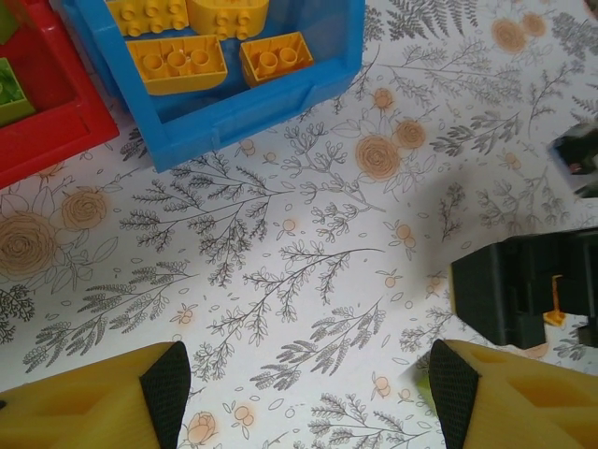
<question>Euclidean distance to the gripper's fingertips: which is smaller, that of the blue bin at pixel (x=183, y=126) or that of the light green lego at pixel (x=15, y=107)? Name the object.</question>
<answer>blue bin</answer>
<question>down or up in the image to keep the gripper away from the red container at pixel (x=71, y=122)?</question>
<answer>down</answer>
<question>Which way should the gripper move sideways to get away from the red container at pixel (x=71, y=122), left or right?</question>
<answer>right</answer>
